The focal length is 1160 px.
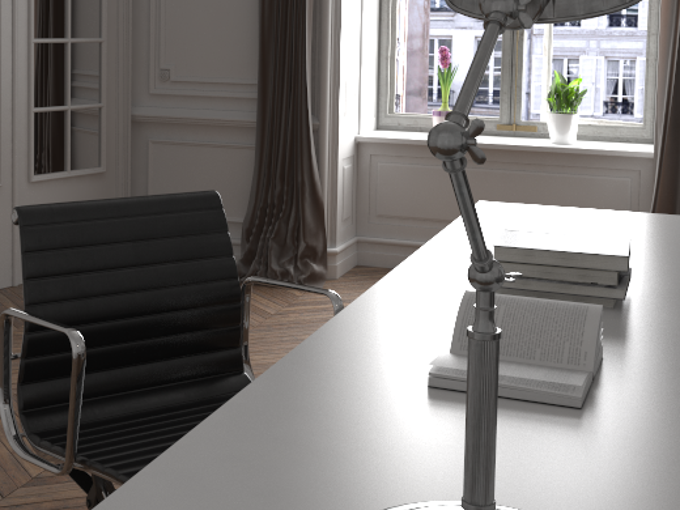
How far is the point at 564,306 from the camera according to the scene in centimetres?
194

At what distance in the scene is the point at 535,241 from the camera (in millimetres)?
2419

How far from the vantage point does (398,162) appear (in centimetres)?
606

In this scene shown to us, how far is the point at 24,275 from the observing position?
2.21 meters

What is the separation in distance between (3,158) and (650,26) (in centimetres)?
326

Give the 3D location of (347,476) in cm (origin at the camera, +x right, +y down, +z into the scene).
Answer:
(1, 27, 145)

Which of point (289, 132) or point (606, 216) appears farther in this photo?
point (289, 132)

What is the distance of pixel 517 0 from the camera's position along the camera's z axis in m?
1.11

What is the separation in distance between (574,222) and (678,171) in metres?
2.13

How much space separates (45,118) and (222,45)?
997 millimetres

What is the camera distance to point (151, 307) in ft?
7.78

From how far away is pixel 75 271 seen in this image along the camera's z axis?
228 centimetres

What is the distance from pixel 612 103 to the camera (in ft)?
28.9

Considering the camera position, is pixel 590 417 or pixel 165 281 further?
pixel 165 281

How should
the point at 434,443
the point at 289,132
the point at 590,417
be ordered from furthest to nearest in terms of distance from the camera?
the point at 289,132 > the point at 590,417 > the point at 434,443

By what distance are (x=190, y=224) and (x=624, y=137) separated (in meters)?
4.03

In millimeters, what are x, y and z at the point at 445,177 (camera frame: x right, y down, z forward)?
(537, -403, 5998)

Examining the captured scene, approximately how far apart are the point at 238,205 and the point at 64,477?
9.28ft

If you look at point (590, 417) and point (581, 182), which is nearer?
point (590, 417)

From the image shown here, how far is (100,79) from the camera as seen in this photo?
5762 mm

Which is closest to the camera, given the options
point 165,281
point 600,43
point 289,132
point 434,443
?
point 434,443

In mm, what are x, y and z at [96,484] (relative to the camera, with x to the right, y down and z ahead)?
(-438, 409, 2104)

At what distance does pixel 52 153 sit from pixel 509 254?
3.68 meters
